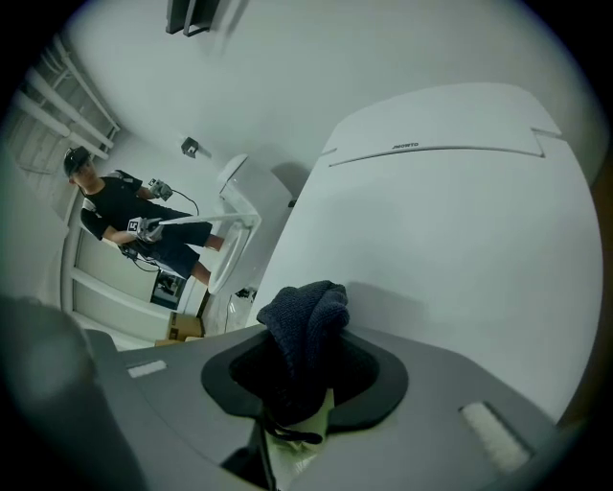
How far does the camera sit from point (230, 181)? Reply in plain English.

Point (230, 181) sits 0.558 m from the camera.

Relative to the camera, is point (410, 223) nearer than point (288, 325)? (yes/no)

no

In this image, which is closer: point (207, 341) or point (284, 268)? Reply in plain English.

Between point (284, 268) and point (207, 341), the nearer to the camera turns out to be point (207, 341).

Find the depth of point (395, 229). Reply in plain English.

From the viewpoint of this photo, point (395, 229) is 0.122 m away.

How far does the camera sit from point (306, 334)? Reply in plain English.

Looking through the camera, point (306, 334) is about 0.082 m away.

